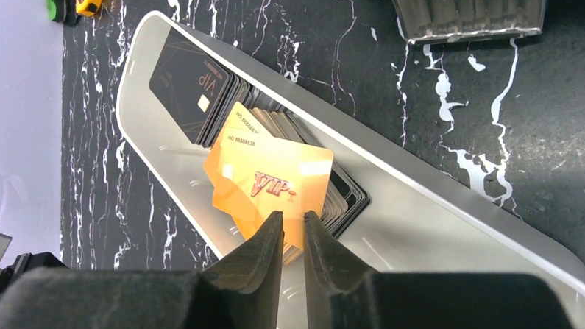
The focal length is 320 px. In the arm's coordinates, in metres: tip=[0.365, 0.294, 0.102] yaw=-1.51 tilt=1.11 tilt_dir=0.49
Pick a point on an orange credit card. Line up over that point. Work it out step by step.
Orange credit card: at (273, 169)
Spot straight below the gripper: (348, 211)
Offset right in the picture: about -0.021 m
Offset up in the picture: about 0.024 m
Picture right, in the arm's axes = (cos(yaw), sin(yaw)) = (cos(-1.51), sin(-1.51)) = (0.061, -0.998)
Picture up, in the arm's axes = (-sin(yaw), cos(yaw)) = (0.998, 0.061)
Move = offset right * picture right + offset up * picture up = -0.021 * (0.061, -0.998) + 0.024 * (0.998, 0.061) = (0.023, 0.022) m
Target = tip + move = (0.365, 0.294) + (0.023, 0.022) = (0.388, 0.316) m
Length of the move = sqrt(0.023^2 + 0.022^2) = 0.032 m
Lined up to begin with (within 0.02 m)? 0.032 >= 0.02, so no
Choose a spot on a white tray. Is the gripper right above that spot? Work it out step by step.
White tray: at (429, 228)
Spot straight below the gripper: (348, 211)
Offset right in the picture: about 0.041 m
Offset up in the picture: about -0.010 m
Picture right, in the arm's axes = (cos(yaw), sin(yaw)) = (cos(-1.51), sin(-1.51)) = (0.061, -0.998)
Picture up, in the arm's axes = (-sin(yaw), cos(yaw)) = (0.998, 0.061)
Move = offset right * picture right + offset up * picture up = 0.041 * (0.061, -0.998) + (-0.010) * (0.998, 0.061) = (-0.007, -0.042) m
Target = tip + move = (0.365, 0.294) + (-0.007, -0.042) = (0.358, 0.252) m
Length of the move = sqrt((-0.007)^2 + (-0.042)^2) = 0.043 m
Lined up (within 0.02 m)? 0.043 >= 0.02, so no
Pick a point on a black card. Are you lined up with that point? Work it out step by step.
Black card: at (188, 82)
Spot straight below the gripper: (348, 211)
Offset right in the picture: about -0.096 m
Offset up in the picture: about 0.091 m
Picture right, in the arm's axes = (cos(yaw), sin(yaw)) = (cos(-1.51), sin(-1.51)) = (0.061, -0.998)
Picture up, in the arm's axes = (-sin(yaw), cos(yaw)) = (0.998, 0.061)
Move = offset right * picture right + offset up * picture up = -0.096 * (0.061, -0.998) + 0.091 * (0.998, 0.061) = (0.085, 0.101) m
Target = tip + move = (0.365, 0.294) + (0.085, 0.101) = (0.450, 0.395) m
Length of the move = sqrt(0.085^2 + 0.101^2) = 0.132 m
Lined up (within 0.02 m)? 0.132 >= 0.02, so no
